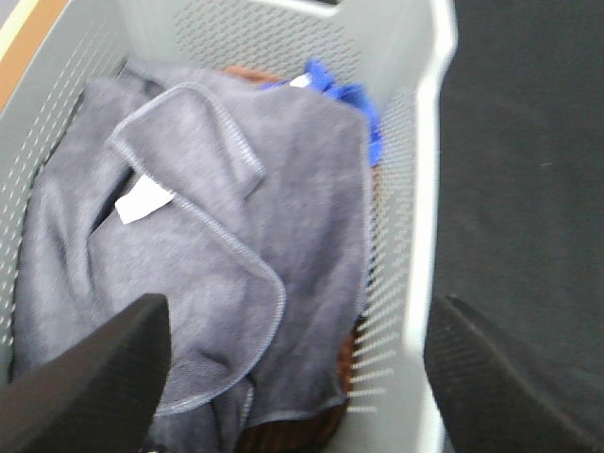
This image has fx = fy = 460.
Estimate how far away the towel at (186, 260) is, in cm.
32.6
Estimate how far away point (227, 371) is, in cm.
30.4
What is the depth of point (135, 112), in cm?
32.9
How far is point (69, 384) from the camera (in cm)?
7.5
